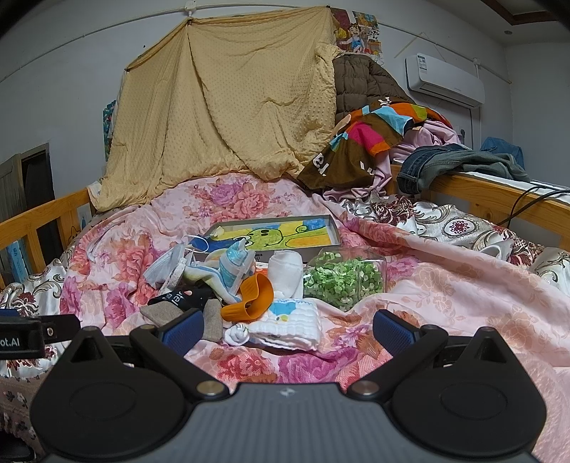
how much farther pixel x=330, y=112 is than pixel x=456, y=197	46.5 cm
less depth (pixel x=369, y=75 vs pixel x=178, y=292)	pixel x=178, y=292
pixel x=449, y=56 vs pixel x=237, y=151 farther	pixel x=449, y=56
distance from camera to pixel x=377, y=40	136.7 cm
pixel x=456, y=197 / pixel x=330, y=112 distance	69.4 cm
